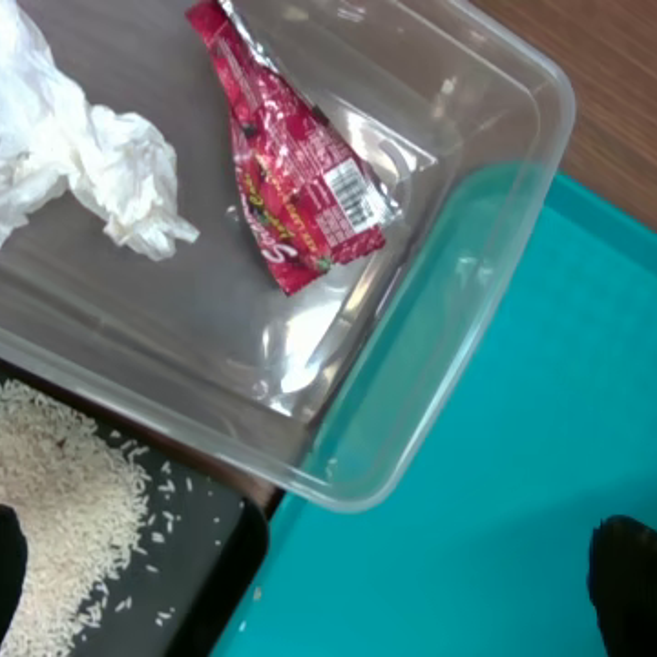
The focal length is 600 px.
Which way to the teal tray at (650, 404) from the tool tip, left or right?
right

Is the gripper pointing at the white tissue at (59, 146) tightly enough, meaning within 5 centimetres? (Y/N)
N

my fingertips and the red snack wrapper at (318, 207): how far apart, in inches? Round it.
around 8 inches

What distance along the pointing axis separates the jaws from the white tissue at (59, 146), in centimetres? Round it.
around 18 centimetres

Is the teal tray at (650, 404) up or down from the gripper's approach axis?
down

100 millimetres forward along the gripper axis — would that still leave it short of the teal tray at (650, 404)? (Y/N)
Y

